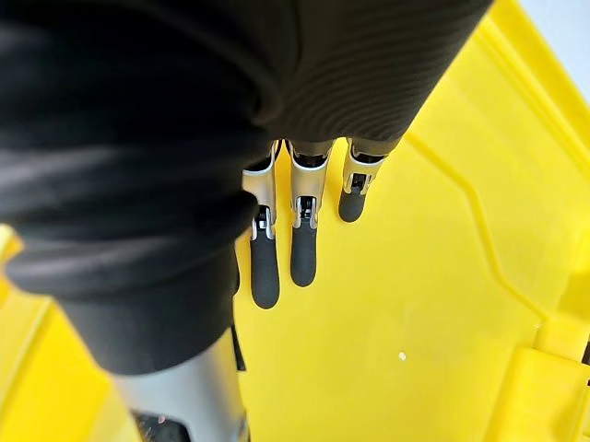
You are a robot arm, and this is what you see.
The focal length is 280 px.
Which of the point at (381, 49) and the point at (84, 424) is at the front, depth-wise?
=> point at (381, 49)
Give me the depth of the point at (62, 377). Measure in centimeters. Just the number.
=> 11.1
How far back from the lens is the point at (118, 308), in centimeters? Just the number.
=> 5.0
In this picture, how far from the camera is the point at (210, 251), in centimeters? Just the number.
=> 5.3
